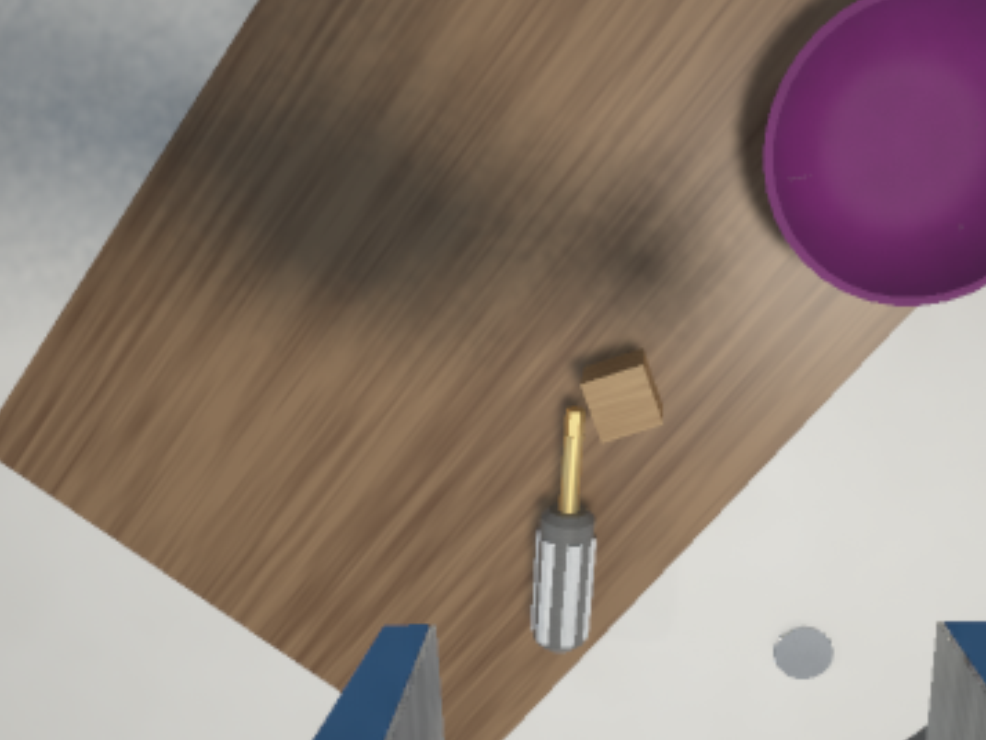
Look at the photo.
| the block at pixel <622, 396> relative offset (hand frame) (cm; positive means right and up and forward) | -1, +0, +18 |
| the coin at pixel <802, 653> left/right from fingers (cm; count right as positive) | +7 |
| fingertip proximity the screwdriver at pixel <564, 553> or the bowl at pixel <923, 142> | screwdriver |
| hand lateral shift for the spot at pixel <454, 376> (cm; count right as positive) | -7 |
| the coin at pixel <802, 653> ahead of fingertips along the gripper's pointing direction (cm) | 21 |
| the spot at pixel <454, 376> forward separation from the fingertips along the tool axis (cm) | 21 |
